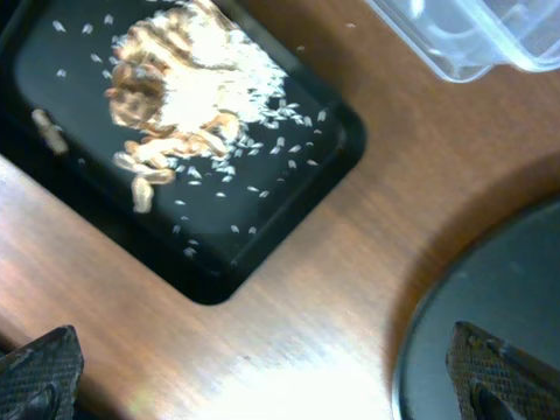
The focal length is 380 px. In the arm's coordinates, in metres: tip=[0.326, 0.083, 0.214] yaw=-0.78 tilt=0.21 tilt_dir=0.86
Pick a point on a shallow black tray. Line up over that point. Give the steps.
Shallow black tray: pixel (1, 51)
Going straight down, the gripper lands at: (272, 185)
Gap right in the picture ~ -0.209 m
Gap up in the picture ~ 0.102 m
Picture right, in the arm's axes = (cos(yaw), sin(yaw)) = (cos(-0.78), sin(-0.78)) = (0.711, -0.703)
Picture up, in the arm's axes = (-sin(yaw), cos(yaw)) = (0.703, 0.711)
Move = gap right * picture right + gap up * picture up = -0.209 * (0.711, -0.703) + 0.102 * (0.703, 0.711) = (-0.077, 0.219) m
Target = tip + move = (0.326, 0.083) + (-0.077, 0.219) = (0.249, 0.302) m
Length of the move = sqrt((-0.077)**2 + 0.219**2) = 0.232 m
Already lined up (within 0.02 m)? 0.232 >= 0.02, so no
